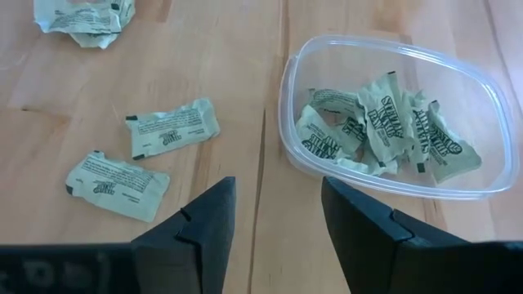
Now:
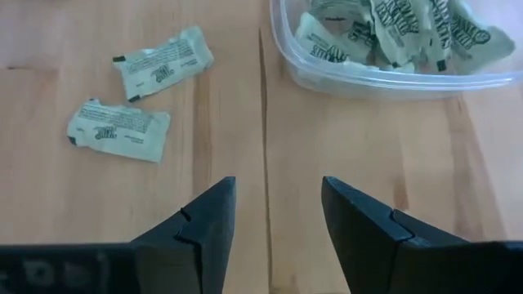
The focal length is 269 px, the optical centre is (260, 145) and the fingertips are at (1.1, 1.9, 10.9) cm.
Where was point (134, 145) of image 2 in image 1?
[130, 203]
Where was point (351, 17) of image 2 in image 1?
[346, 113]
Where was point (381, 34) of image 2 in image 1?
[371, 134]
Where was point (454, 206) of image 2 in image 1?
out of view
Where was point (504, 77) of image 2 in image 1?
[474, 193]
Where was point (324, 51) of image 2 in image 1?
[320, 139]
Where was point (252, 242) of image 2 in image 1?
out of view
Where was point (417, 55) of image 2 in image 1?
[401, 155]
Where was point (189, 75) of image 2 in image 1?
[195, 142]
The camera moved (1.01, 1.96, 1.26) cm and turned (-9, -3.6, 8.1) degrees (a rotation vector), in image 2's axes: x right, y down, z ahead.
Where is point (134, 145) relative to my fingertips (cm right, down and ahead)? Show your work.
In image 1: (130, 203)
Lens distortion: small
Without the rotation = (130, 203) rotated by (9, 3.6, -8.1) degrees = (159, 175)
Parallax in y = 175 - 145 = 30 px
Pixels from centre = 175 - 145 = 30 px
Depth = (focal length × move down - pixels from centre × move ahead) / parallax = (269 × 1.96 - 30 × 1.26) / 30 = (527.24 - 37.8) / 30 = 489.44 / 30 = 16.3 cm
Right of the camera = (x - centre x) × depth / focal length = (134 - 260) × 16.3 / 269 = -7.6 cm
Down from the camera = (y - centre y) × depth / focal length = (145 - 145) × 16.3 / 269 = 0.0 cm
From the fingertips = (right, down, depth) - fingertips = (-7.6, 0.0, 16.3) - (1.1, 1.9, 10.9) = (-8.7, -1.9, 5.4) cm
Between the fingers? no
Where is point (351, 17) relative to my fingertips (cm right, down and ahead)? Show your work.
In image 1: (346, 113)
Lens distortion: small
Without the rotation = (346, 113) rotated by (9, 3.6, -8.1) degrees = (360, 54)
Parallax in y = 54 - 17 = 37 px
Pixels from centre = 54 - 145 = -91 px
Depth = (focal length × move down - pixels from centre × move ahead) / parallax = (269 × 1.96 - (-91) × 1.26) / 37 = (527.24 - (-114.66)) / 37 = 641.9 / 37 = 17.3 cm
Right of the camera ≈ 6.0 cm
Down from the camera ≈ -8.4 cm
From the fingertips = (right, down, depth) - fingertips = (6.0, -8.4, 17.3) - (1.1, 1.9, 10.9) = (4.9, -10.3, 6.4) cm
Between the fingers? no
